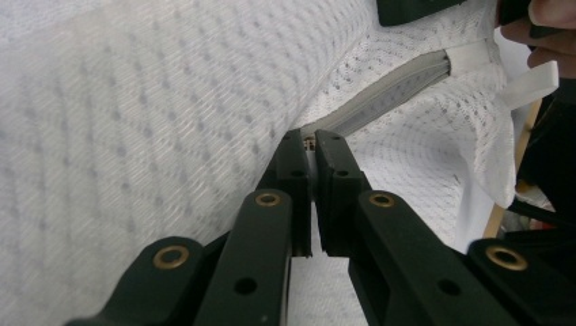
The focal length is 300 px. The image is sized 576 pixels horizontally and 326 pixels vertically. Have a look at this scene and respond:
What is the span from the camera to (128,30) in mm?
106

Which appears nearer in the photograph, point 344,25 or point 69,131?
point 69,131

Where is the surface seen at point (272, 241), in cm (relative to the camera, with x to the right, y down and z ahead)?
(-0.3, 1.6, 6.1)

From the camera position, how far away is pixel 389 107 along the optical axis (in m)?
0.124

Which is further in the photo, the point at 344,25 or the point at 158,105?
the point at 344,25

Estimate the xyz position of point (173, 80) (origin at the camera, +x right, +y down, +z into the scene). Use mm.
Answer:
(-42, -30, 107)

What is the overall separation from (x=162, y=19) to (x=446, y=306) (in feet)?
0.411

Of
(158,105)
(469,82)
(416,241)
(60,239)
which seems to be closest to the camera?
(416,241)

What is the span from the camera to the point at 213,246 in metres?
0.069

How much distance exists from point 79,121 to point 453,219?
0.565ft

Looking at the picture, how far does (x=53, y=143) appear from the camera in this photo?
0.086 metres

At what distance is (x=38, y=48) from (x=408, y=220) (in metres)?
0.119

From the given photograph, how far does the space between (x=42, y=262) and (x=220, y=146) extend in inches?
2.36

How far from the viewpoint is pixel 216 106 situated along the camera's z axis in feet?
0.363

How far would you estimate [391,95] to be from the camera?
0.420ft

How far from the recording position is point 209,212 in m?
0.101

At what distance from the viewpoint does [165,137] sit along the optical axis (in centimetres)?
10.1

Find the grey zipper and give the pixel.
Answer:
(390, 93)
